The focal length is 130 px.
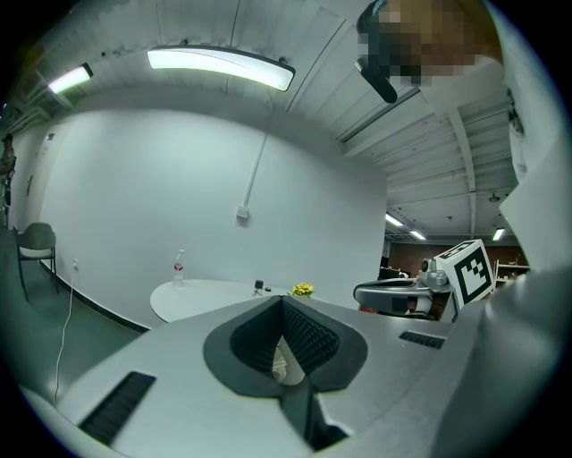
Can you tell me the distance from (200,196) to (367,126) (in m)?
1.870

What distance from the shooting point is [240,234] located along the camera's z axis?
1213mm

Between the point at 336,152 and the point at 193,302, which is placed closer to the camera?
the point at 193,302

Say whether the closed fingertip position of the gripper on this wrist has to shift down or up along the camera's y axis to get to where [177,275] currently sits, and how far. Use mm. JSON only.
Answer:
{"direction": "down", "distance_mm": 251}

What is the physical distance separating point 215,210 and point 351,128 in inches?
66.84

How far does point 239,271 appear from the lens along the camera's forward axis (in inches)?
46.56

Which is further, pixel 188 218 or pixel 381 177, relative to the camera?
pixel 381 177

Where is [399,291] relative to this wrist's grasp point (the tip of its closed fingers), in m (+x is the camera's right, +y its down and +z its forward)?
(0.144, 0.031, 0.031)

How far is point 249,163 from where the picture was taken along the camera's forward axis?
4.035 ft

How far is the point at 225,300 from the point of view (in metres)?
0.718

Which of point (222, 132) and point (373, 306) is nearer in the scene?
point (373, 306)

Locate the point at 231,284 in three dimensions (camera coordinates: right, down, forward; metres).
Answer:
(-0.453, 0.475, 1.044)

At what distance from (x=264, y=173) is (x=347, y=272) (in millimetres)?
1506

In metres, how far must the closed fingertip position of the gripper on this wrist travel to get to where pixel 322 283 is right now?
1.500

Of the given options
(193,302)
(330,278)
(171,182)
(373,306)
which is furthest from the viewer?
(330,278)

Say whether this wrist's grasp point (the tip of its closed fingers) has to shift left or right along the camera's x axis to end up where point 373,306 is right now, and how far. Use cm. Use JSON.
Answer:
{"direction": "right", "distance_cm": 12.2}

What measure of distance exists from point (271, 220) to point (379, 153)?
1664 millimetres

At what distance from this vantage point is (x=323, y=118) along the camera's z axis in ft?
4.024

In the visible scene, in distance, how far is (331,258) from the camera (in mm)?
1504

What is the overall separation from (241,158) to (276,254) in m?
1.005

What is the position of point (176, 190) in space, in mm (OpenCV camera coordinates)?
(-1002, -353, 1016)

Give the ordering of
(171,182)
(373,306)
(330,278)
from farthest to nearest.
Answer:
1. (330,278)
2. (171,182)
3. (373,306)

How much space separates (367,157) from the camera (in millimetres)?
1595

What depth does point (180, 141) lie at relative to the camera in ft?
3.252

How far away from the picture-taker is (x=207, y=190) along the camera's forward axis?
1115 mm

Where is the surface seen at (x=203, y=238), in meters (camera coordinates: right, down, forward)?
(-0.740, 0.089, 1.101)

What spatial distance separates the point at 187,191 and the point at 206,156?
1.232 feet
